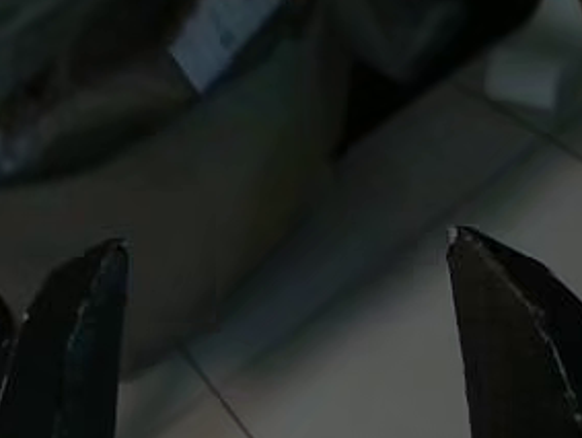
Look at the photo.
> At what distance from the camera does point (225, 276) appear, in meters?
Close to 0.873 m.
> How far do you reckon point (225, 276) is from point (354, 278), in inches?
Roughly 6.7 in in a straight line.
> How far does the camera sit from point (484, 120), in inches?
Approximately 42.9 in.
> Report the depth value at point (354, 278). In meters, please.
About 0.972 m from the camera.
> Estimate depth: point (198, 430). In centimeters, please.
Roughly 89.3 cm.
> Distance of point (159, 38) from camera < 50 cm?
No
